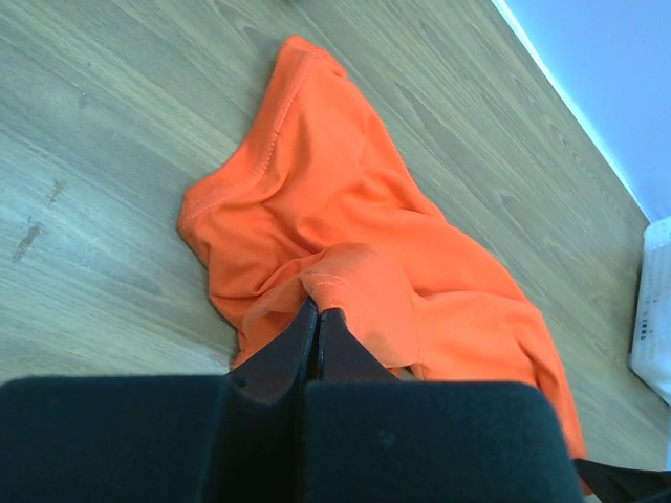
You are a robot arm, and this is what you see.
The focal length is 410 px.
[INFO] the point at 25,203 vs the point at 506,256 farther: point at 506,256
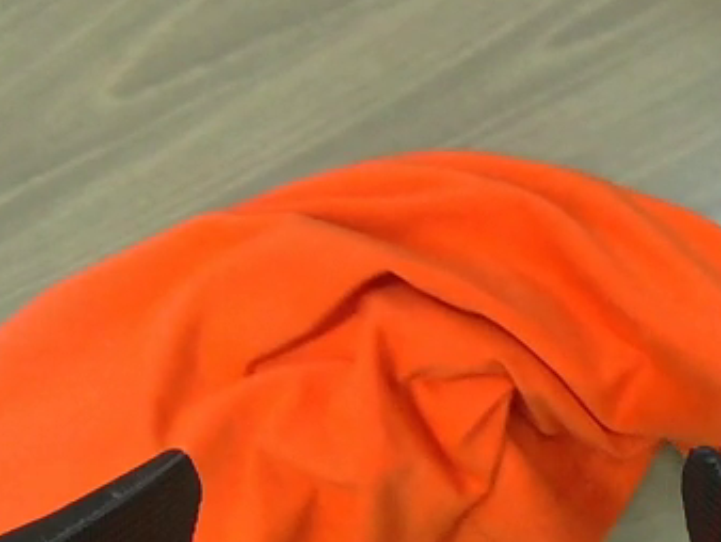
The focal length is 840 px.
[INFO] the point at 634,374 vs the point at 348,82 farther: point at 348,82
